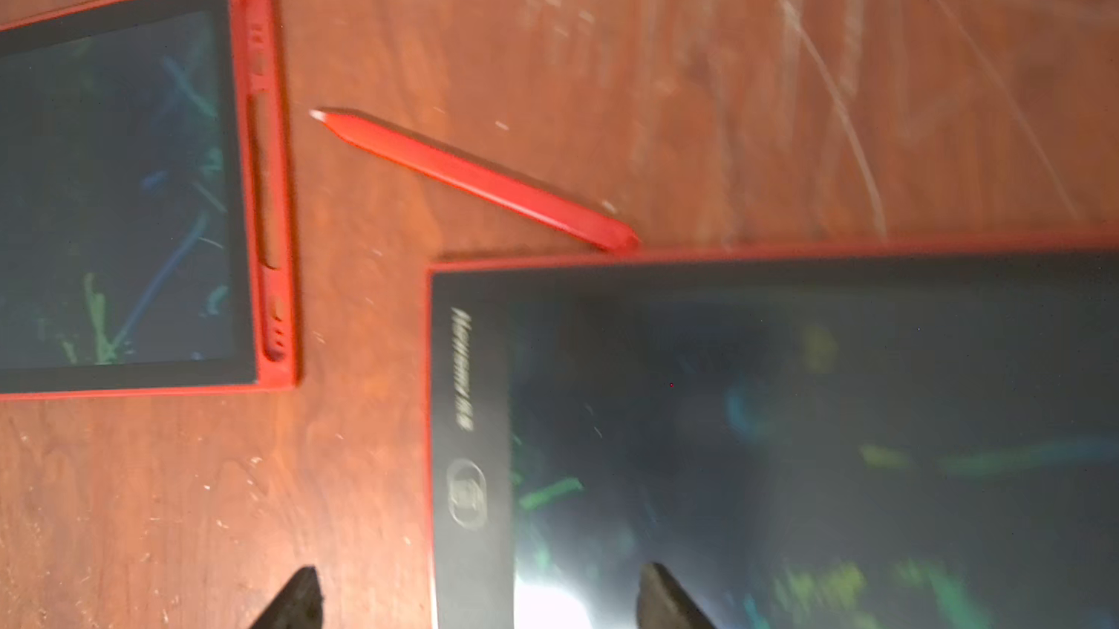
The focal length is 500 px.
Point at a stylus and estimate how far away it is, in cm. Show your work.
Position in the image: (543, 206)
Edge pixels: (310, 113), (638, 246)
Span in pixels = sqrt((638 - 310)^2 + (246 - 113)^2) = 354 px
True span ≈ 11.8 cm
Distance from the camera = focal length * true span / span in pixels = 500 * 11.8 / 354 = 16.7 cm
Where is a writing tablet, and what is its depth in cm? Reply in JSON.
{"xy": [69, 191], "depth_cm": 19.6}
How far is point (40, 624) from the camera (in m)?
0.210
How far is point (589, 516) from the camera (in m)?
0.159
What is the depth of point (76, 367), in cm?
19.8
